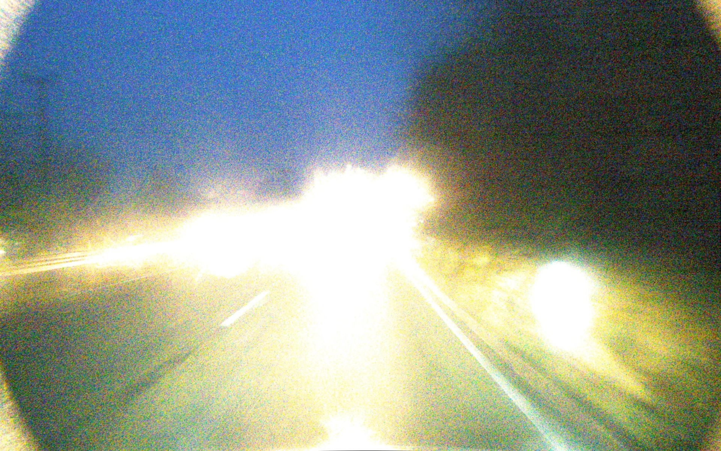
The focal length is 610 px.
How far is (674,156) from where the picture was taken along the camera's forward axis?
8468mm

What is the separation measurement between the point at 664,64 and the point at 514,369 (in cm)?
565

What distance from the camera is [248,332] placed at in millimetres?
8214

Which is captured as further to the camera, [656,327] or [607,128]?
[607,128]

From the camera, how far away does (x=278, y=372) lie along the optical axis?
21.0 feet

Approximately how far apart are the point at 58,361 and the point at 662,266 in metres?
6.79

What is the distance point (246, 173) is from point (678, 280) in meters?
20.7

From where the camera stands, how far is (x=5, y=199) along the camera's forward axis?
45052mm

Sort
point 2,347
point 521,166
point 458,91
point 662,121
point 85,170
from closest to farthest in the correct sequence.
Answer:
point 2,347 < point 662,121 < point 458,91 < point 521,166 < point 85,170

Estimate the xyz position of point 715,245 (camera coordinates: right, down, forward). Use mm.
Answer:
(4461, 287, 7746)

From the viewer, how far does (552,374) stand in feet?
21.1

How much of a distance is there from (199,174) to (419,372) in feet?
65.9

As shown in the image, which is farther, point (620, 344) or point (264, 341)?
point (264, 341)

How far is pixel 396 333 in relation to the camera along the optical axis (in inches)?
329

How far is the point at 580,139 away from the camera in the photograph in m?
13.7

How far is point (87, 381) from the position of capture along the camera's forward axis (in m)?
5.69

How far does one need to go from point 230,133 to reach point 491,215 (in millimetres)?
11051

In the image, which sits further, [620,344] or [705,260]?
[705,260]

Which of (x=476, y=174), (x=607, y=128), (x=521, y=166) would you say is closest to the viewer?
(x=607, y=128)

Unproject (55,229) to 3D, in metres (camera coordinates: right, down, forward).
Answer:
(-10.89, 0.23, 21.23)

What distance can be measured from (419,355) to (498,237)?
32.5ft

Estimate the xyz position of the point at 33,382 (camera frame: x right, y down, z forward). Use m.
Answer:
(-3.08, 1.42, 5.61)

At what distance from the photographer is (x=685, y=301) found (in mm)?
5641
